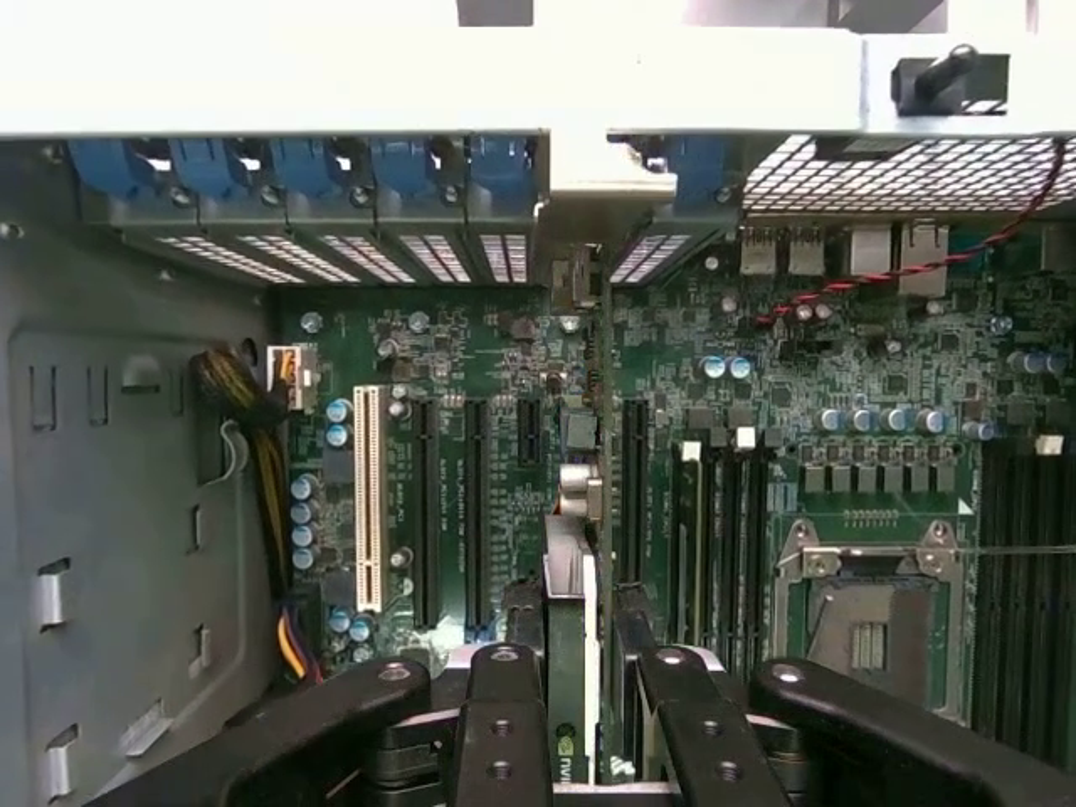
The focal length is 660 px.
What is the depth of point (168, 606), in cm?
19.0
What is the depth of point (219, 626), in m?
0.220
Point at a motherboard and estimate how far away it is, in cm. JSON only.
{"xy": [838, 471], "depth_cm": 25.5}
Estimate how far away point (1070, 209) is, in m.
0.215
